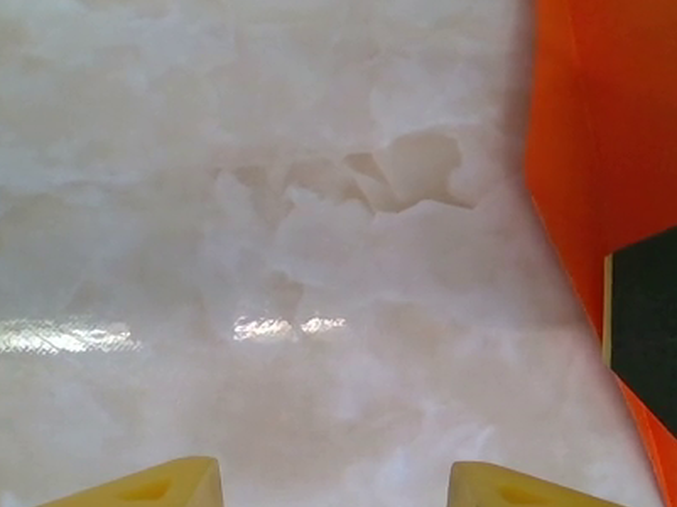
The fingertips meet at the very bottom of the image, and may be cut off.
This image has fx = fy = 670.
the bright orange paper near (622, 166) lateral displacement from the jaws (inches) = right: 3.8
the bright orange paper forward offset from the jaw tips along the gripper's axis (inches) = 5.7
